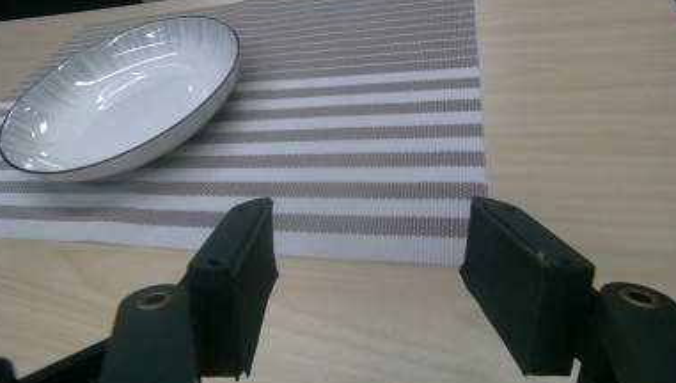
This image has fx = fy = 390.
Point [476, 43] or point [9, 29]: which one is nearer the camera? Use a full sentence. Comparing point [476, 43] with point [9, 29], the nearer to the camera is point [476, 43].
Which one is closer up, the placemat at [359, 117] or point [419, 376]? Use a full sentence. From the camera's viewpoint, the closer of the placemat at [359, 117] and point [419, 376] is point [419, 376].
The placemat at [359, 117] is how far from point [485, 261]? Use a full sentence. The straight-line distance between point [485, 261] and the placemat at [359, 117] is 179 millimeters.
how about point [91, 217], is it farther than 600 millimeters from the camera
True or false? false
Please determine how far apart point [9, 29] and point [419, 376] are. Use a full sentence. Measured in 3D, the distance from point [9, 29] to point [419, 376] is 668 millimeters.
Determine whether point [137, 78] or point [485, 261] is closer to the camera. Use a full sentence. Between point [485, 261] and point [137, 78], the nearer to the camera turns out to be point [485, 261].
Distance of point [483, 339] from the lens? Use a full sentence. The camera's distance to point [483, 339] comes out to 154 millimeters.
What is the distance between point [476, 43] and point [483, 339], measured point to point? Use a full sentence. The actual distance between point [476, 43] and point [483, 339] is close to 215 millimeters.
